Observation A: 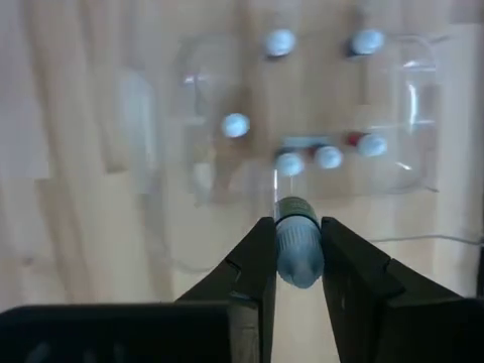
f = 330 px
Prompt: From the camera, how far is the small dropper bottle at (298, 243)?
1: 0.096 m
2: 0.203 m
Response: 1

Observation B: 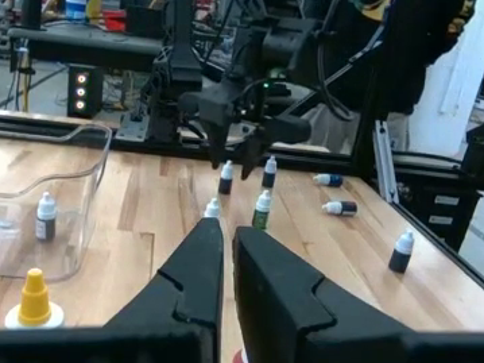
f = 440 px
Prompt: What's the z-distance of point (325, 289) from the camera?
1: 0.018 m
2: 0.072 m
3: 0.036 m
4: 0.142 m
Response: 2

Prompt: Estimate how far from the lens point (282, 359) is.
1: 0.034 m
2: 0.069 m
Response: 2

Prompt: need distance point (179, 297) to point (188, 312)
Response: 0.005 m

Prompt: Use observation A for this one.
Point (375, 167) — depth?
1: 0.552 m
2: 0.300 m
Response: 2

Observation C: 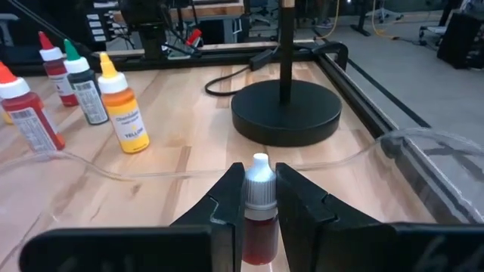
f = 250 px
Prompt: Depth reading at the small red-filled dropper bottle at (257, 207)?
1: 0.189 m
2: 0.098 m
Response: 2

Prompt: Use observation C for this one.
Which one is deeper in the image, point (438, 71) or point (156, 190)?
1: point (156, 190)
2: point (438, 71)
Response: 2

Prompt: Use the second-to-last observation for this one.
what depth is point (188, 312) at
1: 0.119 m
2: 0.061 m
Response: 2

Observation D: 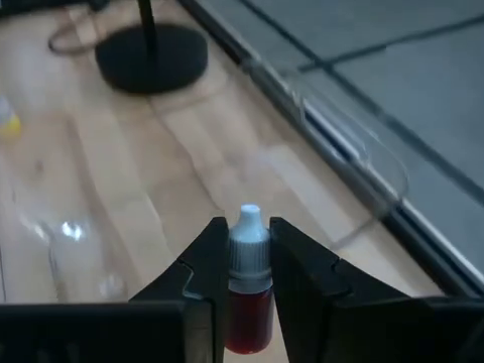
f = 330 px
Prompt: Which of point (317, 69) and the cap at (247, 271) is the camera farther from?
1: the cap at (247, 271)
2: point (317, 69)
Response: 2

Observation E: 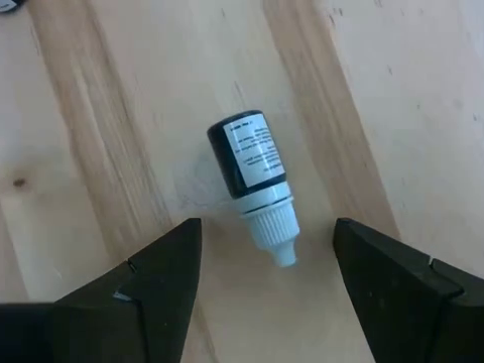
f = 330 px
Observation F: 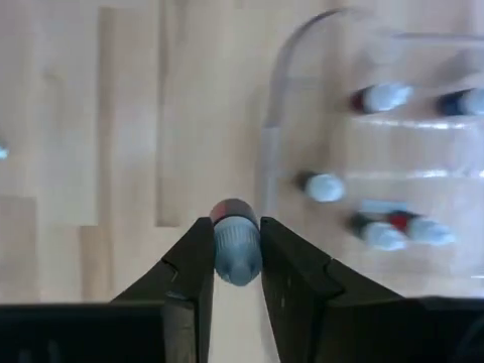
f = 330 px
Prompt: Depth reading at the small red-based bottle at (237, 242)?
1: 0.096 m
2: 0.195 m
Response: 1

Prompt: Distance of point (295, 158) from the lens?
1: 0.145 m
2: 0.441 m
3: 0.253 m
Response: 3

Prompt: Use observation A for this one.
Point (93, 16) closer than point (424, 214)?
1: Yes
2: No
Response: 1

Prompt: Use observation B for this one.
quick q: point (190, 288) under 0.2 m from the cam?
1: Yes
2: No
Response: 1

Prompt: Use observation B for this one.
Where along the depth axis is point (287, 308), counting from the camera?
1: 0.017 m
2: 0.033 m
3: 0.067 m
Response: 3

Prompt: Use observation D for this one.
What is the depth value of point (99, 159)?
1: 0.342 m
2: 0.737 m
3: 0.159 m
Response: 1

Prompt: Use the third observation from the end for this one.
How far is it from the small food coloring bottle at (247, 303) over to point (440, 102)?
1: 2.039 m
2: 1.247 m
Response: 1

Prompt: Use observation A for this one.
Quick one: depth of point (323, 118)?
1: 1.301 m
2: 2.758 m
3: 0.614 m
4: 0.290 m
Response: 4

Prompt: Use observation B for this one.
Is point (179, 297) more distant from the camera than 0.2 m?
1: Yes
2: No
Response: 2

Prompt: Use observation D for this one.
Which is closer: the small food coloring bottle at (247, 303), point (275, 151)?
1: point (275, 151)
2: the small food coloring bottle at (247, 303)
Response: 2

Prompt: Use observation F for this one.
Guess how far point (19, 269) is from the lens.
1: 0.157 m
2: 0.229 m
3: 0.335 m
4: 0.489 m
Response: 2

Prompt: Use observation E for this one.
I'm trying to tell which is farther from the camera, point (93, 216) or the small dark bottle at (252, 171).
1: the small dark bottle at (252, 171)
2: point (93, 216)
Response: 2

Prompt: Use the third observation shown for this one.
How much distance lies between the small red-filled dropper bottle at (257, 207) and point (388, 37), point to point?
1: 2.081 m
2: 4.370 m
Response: 2

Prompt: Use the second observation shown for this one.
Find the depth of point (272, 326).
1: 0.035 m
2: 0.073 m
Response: 2

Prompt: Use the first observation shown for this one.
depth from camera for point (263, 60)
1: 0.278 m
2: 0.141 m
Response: 1

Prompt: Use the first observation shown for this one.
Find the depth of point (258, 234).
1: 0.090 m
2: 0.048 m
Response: 1

